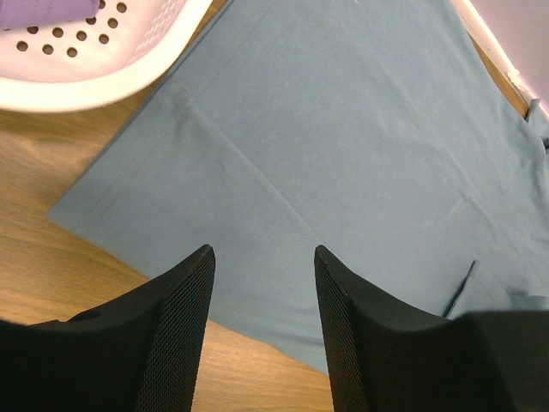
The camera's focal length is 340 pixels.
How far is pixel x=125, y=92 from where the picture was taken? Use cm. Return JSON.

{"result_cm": 14.4}

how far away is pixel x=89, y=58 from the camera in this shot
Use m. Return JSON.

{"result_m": 0.208}

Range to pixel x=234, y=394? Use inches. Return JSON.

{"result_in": 11.1}

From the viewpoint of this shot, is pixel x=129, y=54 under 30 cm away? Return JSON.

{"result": true}

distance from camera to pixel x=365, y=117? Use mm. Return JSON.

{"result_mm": 320}

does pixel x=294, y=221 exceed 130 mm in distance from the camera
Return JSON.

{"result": true}

